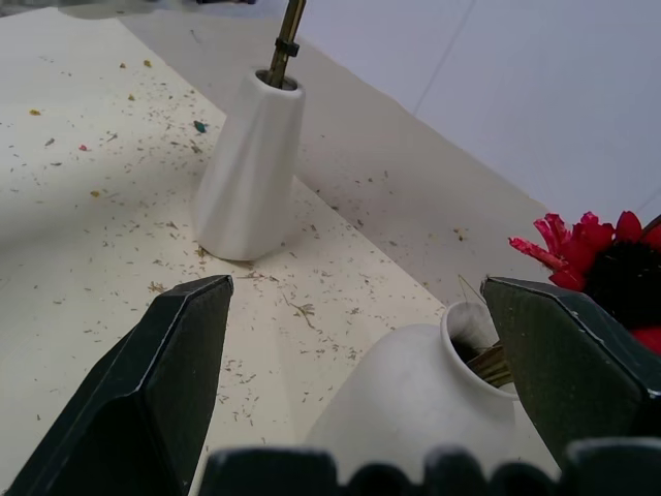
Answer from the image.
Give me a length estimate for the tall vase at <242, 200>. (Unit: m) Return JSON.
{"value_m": 0.141}
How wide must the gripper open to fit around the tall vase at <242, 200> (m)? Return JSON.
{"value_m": 0.059}
